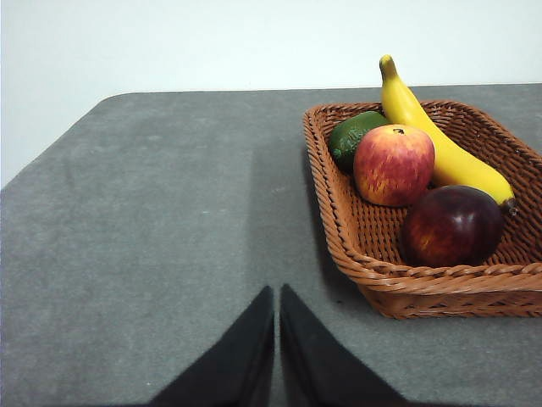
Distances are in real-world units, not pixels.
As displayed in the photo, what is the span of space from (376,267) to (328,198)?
2.97 inches

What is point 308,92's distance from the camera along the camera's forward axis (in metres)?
0.687

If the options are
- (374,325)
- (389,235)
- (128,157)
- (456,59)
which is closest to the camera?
(374,325)

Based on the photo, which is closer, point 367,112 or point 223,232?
point 223,232

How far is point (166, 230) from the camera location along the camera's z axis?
34.4cm

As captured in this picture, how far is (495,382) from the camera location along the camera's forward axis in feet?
0.724

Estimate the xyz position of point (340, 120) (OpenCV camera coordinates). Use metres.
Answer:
(0.073, -0.095, 0.441)

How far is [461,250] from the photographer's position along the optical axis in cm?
24.8

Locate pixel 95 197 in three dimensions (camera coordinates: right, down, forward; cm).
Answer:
(-18.4, -0.7, 39.0)

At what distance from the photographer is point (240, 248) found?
1.060ft

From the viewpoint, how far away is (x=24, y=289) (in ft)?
0.929

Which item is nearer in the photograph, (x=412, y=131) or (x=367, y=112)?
(x=412, y=131)

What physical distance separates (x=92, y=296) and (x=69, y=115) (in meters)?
0.546

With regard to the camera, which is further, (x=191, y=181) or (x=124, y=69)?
(x=124, y=69)

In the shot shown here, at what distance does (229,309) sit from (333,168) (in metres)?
0.166

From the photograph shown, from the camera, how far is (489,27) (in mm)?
661

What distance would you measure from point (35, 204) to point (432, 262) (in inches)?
14.31

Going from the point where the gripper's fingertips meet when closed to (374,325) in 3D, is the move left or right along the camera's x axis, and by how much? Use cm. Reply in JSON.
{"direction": "right", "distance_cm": 6.3}

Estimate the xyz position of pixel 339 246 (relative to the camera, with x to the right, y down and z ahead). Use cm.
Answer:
(3.7, 2.5, 23.0)

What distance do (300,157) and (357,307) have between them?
0.238 metres

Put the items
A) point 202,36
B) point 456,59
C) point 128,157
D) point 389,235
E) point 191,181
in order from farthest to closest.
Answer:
1. point 456,59
2. point 202,36
3. point 128,157
4. point 191,181
5. point 389,235

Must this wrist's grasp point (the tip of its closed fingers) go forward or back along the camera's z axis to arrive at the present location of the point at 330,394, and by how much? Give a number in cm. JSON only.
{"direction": "back", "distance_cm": 5.5}

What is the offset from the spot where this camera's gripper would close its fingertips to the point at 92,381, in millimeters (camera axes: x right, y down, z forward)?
(-107, 73, 99)

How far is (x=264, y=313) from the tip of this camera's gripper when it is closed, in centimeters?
2.2

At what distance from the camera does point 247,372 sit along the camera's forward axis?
0.250 ft

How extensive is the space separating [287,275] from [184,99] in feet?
1.534

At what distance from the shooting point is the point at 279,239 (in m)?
0.332
